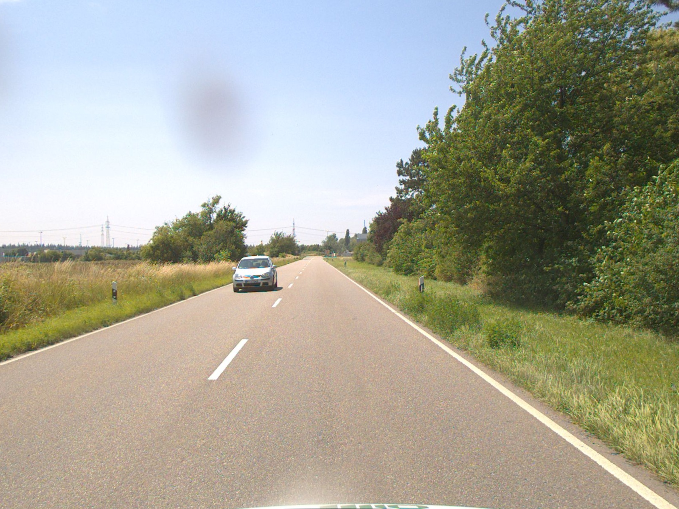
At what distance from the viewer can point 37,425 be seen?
6.36m

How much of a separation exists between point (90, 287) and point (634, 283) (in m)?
16.2

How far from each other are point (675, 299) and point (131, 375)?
990 cm

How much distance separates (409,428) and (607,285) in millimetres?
11502

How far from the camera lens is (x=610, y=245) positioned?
1864 cm

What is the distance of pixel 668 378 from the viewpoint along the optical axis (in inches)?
318

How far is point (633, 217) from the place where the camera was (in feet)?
57.5

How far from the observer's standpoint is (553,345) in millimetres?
10508

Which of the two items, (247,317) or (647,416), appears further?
(247,317)

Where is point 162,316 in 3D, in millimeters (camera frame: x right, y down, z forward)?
(-4848, 1610, 18727)

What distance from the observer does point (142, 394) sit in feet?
24.9

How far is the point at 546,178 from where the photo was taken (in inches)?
781

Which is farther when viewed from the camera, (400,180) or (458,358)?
(400,180)

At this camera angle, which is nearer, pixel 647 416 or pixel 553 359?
pixel 647 416

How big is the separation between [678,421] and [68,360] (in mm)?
8641

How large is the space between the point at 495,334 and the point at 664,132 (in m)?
12.6

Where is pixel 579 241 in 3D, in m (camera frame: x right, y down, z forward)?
(7.20, -0.37, 20.55)

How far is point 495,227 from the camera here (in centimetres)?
2332

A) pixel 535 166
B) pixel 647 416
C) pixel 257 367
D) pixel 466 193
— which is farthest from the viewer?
pixel 466 193

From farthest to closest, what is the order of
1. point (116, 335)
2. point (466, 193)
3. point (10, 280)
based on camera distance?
point (466, 193), point (10, 280), point (116, 335)

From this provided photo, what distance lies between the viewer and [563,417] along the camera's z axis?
21.6 feet

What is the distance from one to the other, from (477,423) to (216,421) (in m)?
2.43

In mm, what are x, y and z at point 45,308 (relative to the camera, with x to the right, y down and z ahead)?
(-7696, 1347, 17938)
